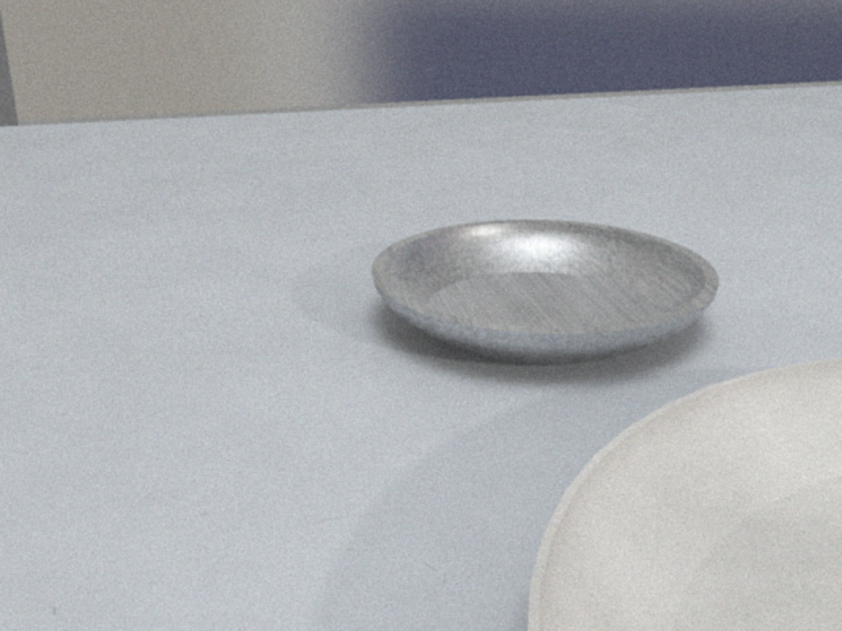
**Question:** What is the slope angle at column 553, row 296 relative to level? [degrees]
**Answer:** 0 degrees

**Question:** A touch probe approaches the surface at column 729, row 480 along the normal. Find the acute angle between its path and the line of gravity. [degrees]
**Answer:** 27 degrees

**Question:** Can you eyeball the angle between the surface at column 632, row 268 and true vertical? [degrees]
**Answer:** 50 degrees

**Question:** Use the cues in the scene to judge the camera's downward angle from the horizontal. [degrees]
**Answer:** 22 degrees

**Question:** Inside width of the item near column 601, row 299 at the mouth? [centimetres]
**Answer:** 12 cm

